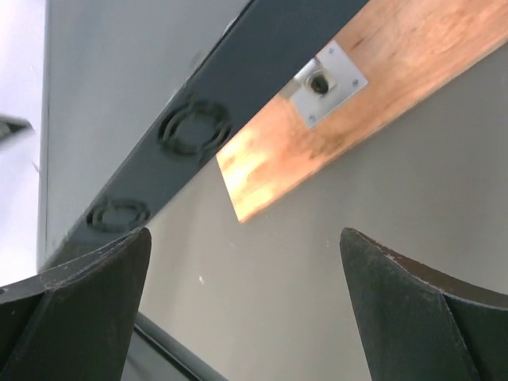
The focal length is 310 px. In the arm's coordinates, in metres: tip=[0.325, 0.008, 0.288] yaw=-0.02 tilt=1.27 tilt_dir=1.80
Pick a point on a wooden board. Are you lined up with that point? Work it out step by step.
Wooden board: at (409, 45)
Where the gripper would land if lowered straight down: (393, 269)
Error right in the picture ≈ 0.061 m
Error up in the picture ≈ 0.272 m
Picture right, in the arm's axes = (cos(yaw), sin(yaw)) = (cos(-0.02), sin(-0.02)) = (1.000, -0.020)
Picture up, in the arm's axes = (-sin(yaw), cos(yaw)) = (0.020, 1.000)
Move = error right × picture right + error up × picture up = 0.061 × (1.000, -0.020) + 0.272 × (0.020, 1.000) = (0.066, 0.271) m
Goal = tip + move = (0.325, 0.008) + (0.066, 0.271) = (0.391, 0.279) m
Length of the move = √(0.066² + 0.271²) = 0.279 m
Lined up (within 0.02 m)? 0.279 ≥ 0.02, so no
